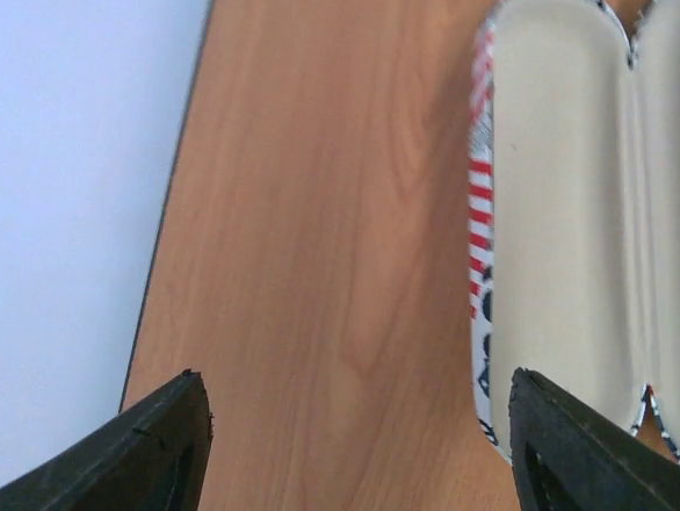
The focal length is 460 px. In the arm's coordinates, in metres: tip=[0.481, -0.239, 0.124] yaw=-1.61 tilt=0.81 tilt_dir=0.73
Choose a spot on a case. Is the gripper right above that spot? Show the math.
Case: pixel (599, 145)
Going straight down, the gripper lands at: (473, 360)
Gap right in the image ≈ 0.034 m
Gap up in the image ≈ 0.076 m
Image right, in the arm's axes = (cos(yaw), sin(yaw)) = (cos(-1.61), sin(-1.61)) = (-0.039, -0.999)
Image up, in the arm's axes = (-sin(yaw), cos(yaw)) = (0.999, -0.039)
Move = gap right × image right + gap up × image up = 0.034 × (-0.039, -0.999) + 0.076 × (0.999, -0.039) = (0.075, -0.037) m
Target = tip + move = (0.481, -0.239) + (0.075, -0.037) = (0.556, -0.276) m
Distance to move = √(0.075² + (-0.037)²) = 0.084 m
Lined up (within 0.02 m)? 0.084 ≥ 0.02, so no
